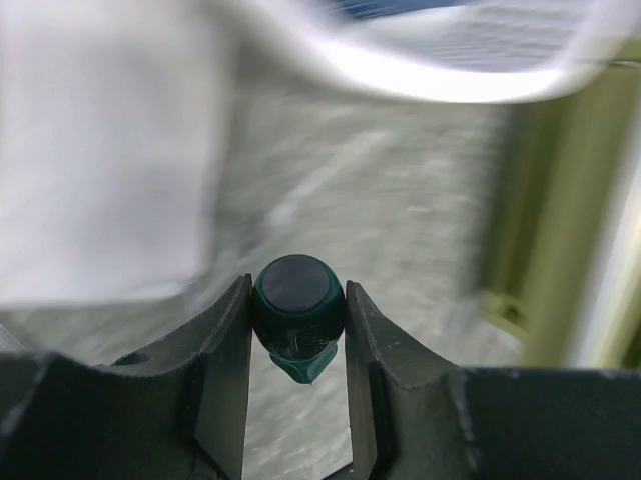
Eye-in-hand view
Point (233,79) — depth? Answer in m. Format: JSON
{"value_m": 0.187}
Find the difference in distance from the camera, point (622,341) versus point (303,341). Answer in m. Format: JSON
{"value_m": 0.116}
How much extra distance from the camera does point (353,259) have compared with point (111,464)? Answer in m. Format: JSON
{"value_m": 0.231}
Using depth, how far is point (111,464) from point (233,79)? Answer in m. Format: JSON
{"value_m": 0.175}
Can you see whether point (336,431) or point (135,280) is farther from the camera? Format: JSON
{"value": "point (336,431)"}
